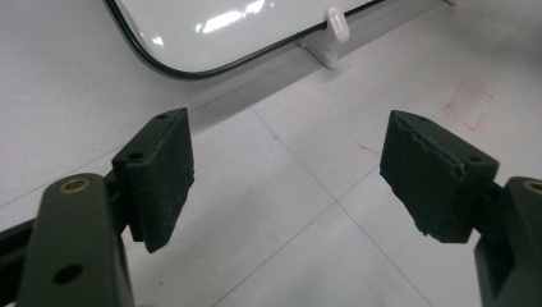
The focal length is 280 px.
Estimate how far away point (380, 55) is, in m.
0.214
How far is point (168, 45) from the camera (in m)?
0.129
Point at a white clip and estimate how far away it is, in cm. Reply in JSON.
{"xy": [318, 42], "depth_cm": 18.9}
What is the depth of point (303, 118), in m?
0.173
